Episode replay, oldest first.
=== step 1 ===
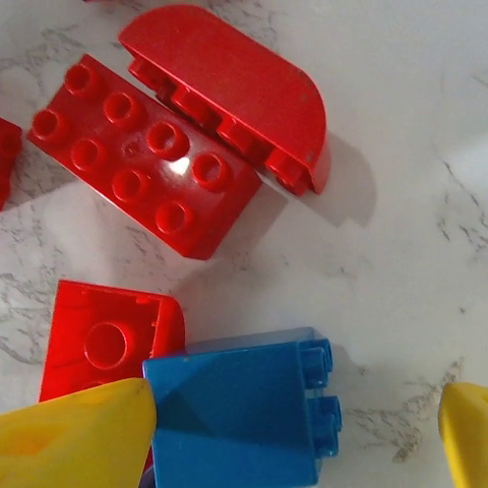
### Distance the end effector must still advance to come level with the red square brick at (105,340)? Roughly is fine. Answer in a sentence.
It's 17 millimetres.

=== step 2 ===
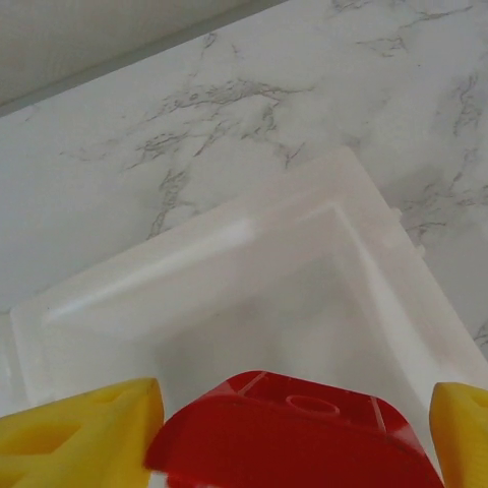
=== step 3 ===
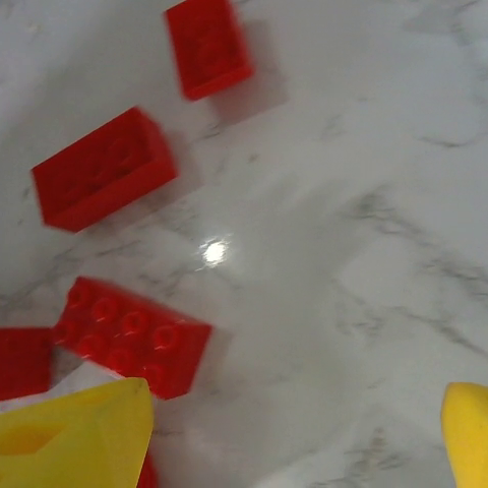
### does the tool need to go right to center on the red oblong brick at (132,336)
no

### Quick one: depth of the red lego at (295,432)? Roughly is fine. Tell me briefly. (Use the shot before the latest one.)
70 millimetres from the camera.

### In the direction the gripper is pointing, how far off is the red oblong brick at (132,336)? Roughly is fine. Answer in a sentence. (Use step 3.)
It's 61 millimetres.

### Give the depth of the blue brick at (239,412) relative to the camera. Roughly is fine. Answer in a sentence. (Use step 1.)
It's roughly 91 millimetres from the lens.

